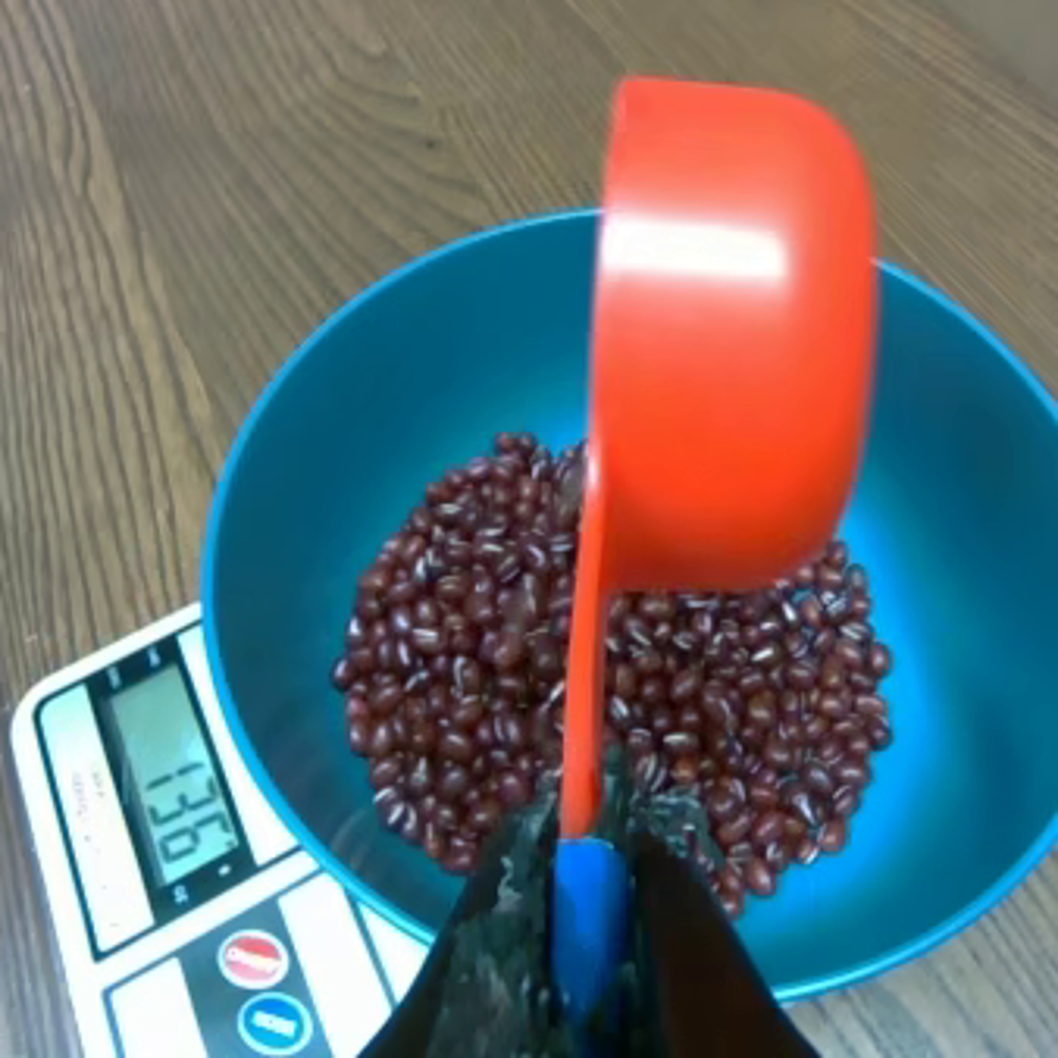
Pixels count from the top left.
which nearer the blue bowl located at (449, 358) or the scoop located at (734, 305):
The scoop.
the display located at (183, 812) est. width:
20mm.
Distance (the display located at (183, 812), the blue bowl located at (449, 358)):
123mm.
